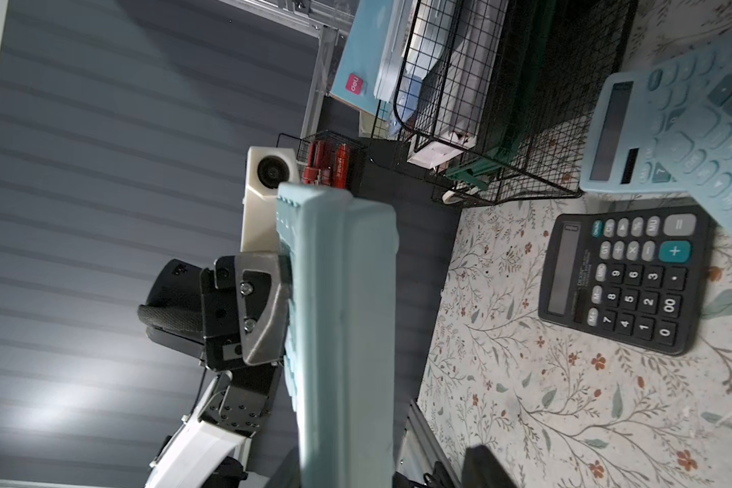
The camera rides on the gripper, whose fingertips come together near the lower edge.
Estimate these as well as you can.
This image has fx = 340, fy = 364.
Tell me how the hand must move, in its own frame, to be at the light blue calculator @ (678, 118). Go 0.250 meters to the right, 0.062 meters up and 0.265 meters forward.
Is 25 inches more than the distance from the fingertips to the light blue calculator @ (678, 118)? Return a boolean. True
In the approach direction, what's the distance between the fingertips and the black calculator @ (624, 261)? The black calculator @ (624, 261) is 0.237 meters ahead.
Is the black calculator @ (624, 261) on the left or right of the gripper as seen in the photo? Looks like right.
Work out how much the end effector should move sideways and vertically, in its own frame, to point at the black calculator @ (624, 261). In the gripper frame, pointing the fingers straight at the black calculator @ (624, 261) calls for a shift of 0.220 meters to the right and 0.055 meters down.
